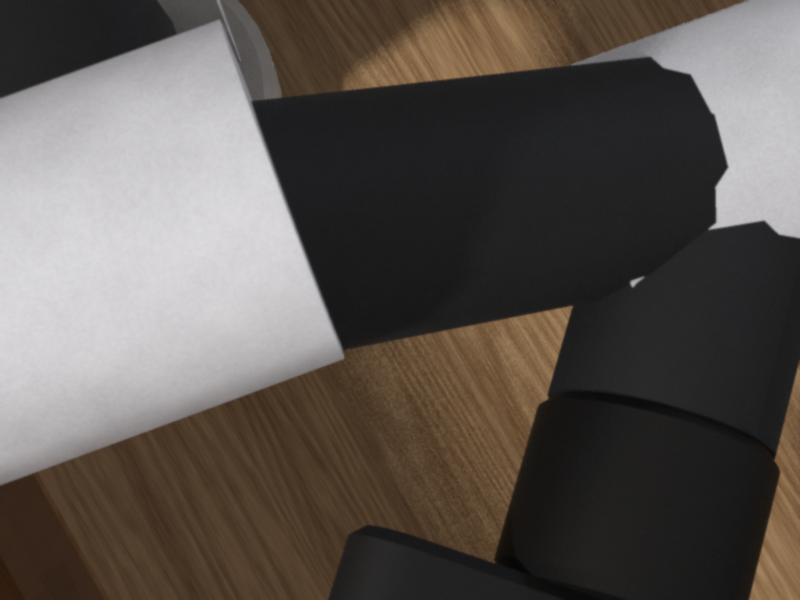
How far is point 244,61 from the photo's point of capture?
1.743 ft

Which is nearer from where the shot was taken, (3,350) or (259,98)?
(3,350)

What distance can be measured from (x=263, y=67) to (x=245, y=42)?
0.010 m

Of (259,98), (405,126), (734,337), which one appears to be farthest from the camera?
(259,98)

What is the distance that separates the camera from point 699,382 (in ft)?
1.179

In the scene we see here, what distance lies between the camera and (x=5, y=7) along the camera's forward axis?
13.47 inches

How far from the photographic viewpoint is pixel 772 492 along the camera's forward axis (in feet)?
1.211

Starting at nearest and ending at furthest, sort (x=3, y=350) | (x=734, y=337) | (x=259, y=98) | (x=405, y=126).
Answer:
1. (x=3, y=350)
2. (x=405, y=126)
3. (x=734, y=337)
4. (x=259, y=98)

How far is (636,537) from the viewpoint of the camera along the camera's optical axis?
1.144 ft

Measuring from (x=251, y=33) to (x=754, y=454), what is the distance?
246mm

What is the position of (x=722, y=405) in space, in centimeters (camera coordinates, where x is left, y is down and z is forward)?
(-7.1, 2.3, 35.9)

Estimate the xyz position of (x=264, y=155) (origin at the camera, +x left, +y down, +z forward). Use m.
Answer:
(0.024, -0.026, 0.292)

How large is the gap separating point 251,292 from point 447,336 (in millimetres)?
267

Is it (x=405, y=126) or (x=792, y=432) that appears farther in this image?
(x=792, y=432)

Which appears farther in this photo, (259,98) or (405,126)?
(259,98)

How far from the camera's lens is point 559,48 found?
567mm

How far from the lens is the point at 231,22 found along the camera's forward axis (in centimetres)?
53.3

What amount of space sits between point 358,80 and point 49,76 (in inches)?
9.90

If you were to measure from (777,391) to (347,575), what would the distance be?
0.106 meters

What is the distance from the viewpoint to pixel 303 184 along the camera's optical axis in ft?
1.044

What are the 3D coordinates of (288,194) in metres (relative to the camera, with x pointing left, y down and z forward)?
(0.022, -0.020, 0.316)

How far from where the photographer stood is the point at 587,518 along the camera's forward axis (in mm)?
353

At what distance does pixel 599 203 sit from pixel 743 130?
42mm
